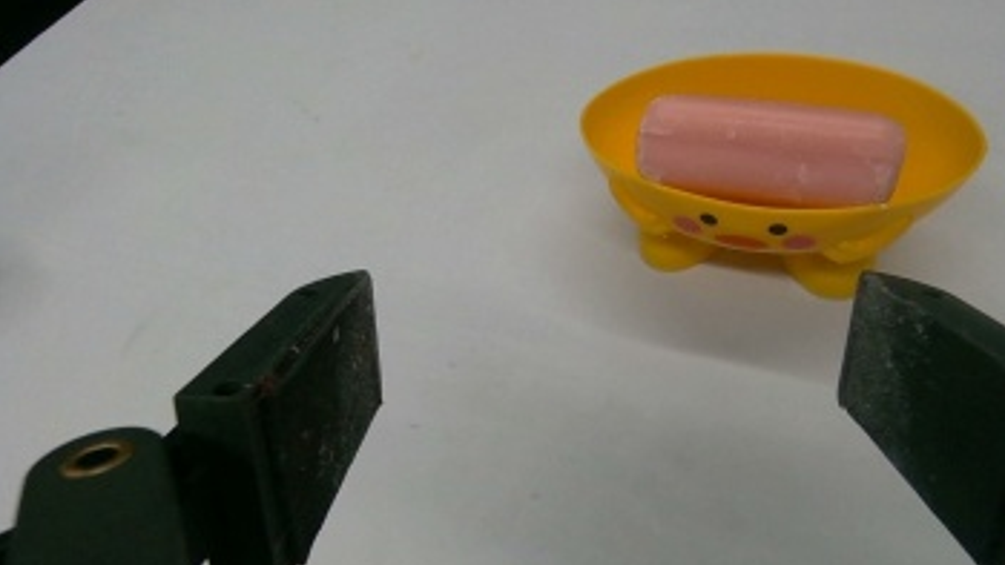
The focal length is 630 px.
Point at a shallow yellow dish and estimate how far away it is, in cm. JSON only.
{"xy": [828, 242], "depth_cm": 19.3}
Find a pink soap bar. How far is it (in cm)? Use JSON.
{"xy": [730, 147], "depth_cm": 18.6}
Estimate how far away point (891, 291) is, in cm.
8.8
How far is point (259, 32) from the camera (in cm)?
43.3
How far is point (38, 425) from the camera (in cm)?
26.8
